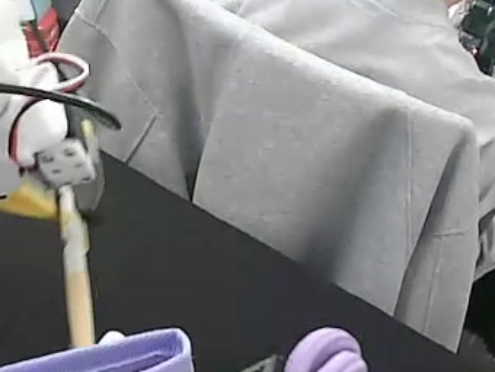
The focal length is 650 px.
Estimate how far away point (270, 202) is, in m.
0.759
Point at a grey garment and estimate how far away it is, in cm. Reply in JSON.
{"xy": [347, 172], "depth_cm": 71.8}
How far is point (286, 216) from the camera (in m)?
0.761
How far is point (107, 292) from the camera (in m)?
0.565
